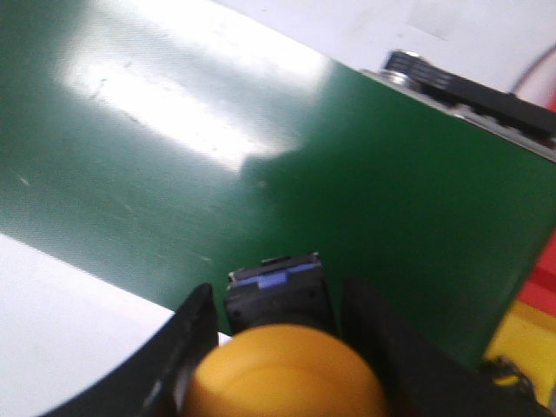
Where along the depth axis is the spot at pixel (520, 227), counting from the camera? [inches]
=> about 8.4 in
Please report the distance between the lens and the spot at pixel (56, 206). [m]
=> about 0.218 m
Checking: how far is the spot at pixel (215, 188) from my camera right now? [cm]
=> about 21.6 cm
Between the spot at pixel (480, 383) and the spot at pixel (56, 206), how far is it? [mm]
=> about 209 mm
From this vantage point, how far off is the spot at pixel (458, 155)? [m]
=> about 0.211 m
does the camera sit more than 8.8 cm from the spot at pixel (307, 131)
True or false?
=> true
